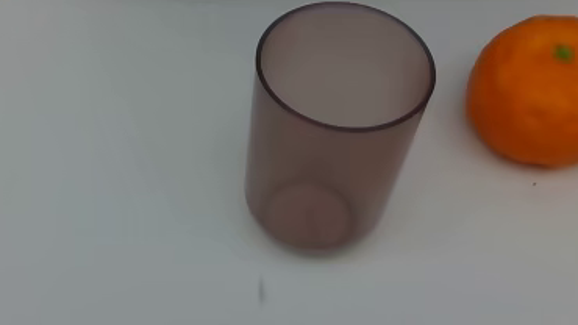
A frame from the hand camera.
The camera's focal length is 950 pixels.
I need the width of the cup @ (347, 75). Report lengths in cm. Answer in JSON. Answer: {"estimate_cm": 6.3}
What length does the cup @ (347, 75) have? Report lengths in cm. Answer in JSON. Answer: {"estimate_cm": 10.7}
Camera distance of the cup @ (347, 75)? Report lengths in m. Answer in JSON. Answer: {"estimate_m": 0.395}
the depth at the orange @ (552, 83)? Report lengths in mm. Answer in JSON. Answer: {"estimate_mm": 432}
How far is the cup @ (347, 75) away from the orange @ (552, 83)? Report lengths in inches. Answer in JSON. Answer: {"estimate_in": 4.2}
